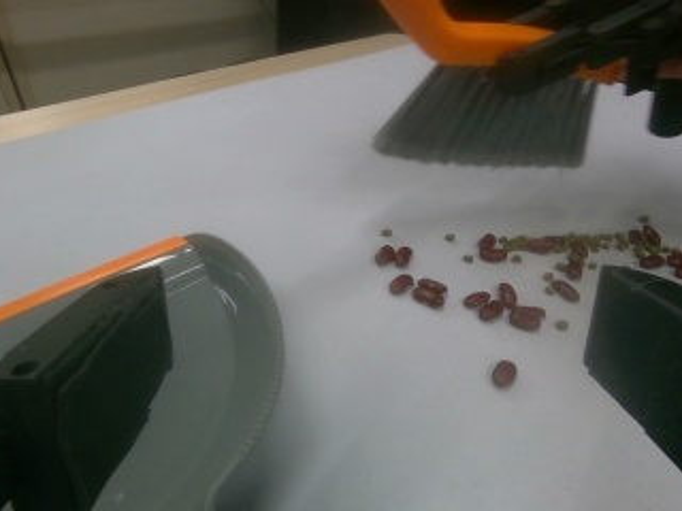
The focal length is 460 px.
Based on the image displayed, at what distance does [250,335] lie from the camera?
207mm

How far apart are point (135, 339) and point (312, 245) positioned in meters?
0.19

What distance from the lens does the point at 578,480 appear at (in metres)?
0.17

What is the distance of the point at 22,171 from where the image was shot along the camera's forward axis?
0.30m

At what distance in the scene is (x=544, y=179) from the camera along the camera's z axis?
0.35 m

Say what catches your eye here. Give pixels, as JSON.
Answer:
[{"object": "grey bristles", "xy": [489, 120]}]

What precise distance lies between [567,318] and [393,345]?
96mm

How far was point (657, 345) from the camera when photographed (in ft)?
0.25

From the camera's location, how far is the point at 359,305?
234mm

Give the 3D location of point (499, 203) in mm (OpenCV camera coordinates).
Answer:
(109, -36, 319)

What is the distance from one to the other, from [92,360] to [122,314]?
0.44 inches

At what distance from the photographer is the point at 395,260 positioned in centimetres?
26.2

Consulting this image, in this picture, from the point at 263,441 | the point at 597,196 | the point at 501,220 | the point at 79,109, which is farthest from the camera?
the point at 79,109

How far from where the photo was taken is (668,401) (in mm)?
73

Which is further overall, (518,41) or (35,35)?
(35,35)

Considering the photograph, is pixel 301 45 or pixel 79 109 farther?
pixel 301 45

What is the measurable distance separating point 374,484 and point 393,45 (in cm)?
61.2

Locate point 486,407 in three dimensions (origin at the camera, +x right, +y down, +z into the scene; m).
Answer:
(0.061, 0.064, 0.195)
